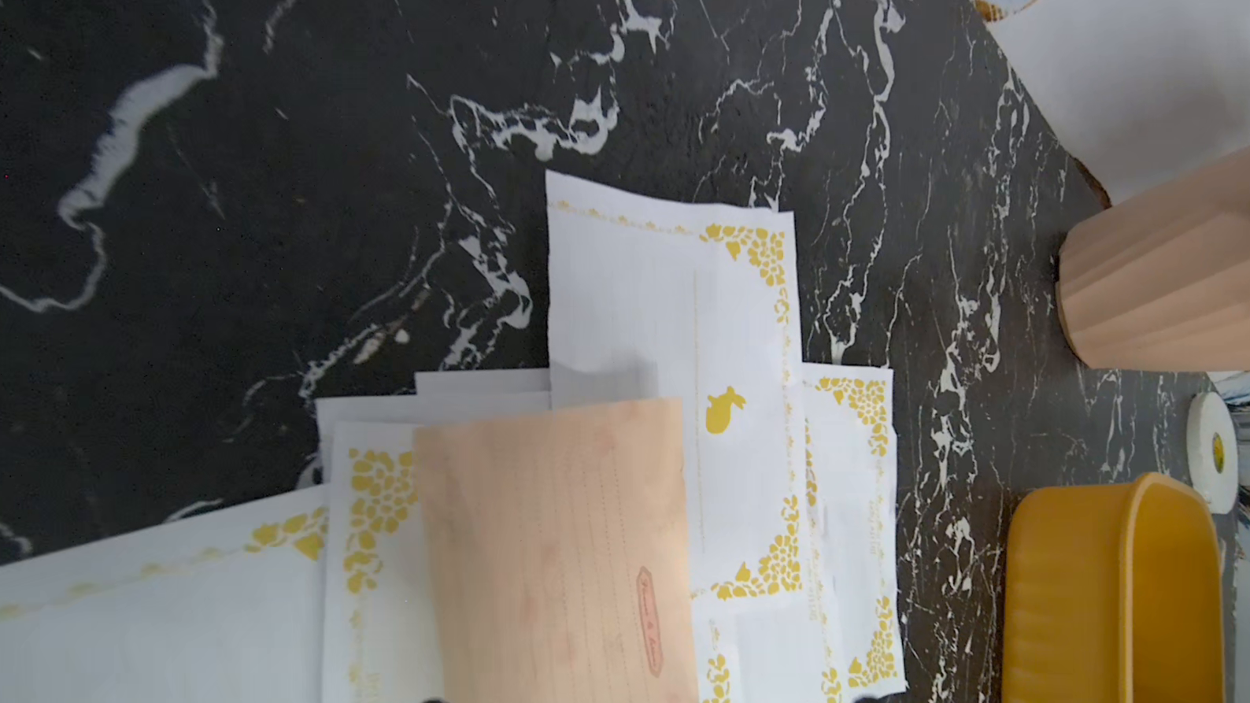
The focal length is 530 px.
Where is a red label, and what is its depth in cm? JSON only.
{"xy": [649, 621], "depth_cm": 17.9}
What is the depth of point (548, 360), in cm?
18.0
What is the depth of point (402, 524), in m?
0.143
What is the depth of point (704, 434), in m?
0.194
